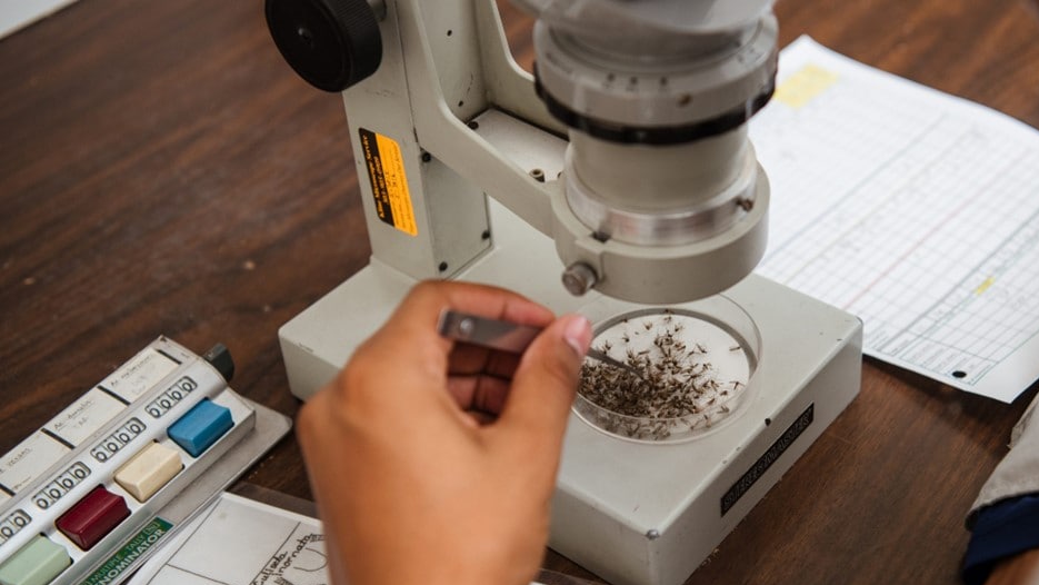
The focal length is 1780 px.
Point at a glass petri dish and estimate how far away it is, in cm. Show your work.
Position in the image: (668, 369)
Endpoints: (579, 390), (759, 347)
Span in the image = sqrt((759 - 579)^2 + (390 - 347)^2) = 185 px
Actual span ≈ 8.6 cm
Depth = focal length * actual span / span in the image = 1780 * 8.6 / 185 = 82.7 cm
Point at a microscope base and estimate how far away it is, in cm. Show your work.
Position in the image: (622, 476)
Endpoints: (282, 327), (799, 456)
Span in the image = sqrt((799 - 282)^2 + (456 - 327)^2) = 533 px
Actual span ≈ 24.3 cm
Depth = focal length * actual span / span in the image = 1780 * 24.3 / 533 = 81.2 cm
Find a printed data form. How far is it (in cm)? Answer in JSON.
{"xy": [933, 218], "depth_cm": 101.0}
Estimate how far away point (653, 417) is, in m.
0.81
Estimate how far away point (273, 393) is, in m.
0.90
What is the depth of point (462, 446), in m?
0.66
